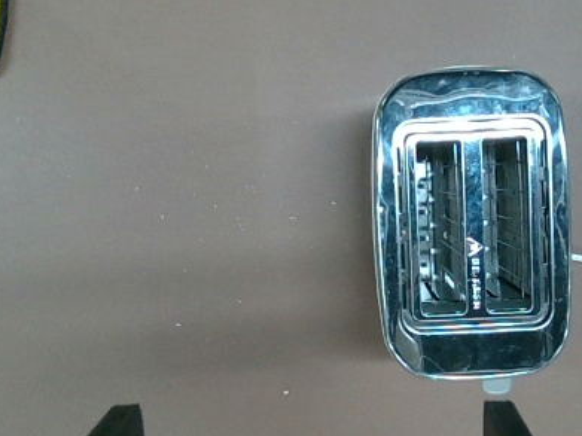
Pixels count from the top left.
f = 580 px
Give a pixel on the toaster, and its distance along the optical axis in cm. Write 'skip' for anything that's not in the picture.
474,234, 44 cm
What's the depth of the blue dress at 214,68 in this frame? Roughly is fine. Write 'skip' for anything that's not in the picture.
skip
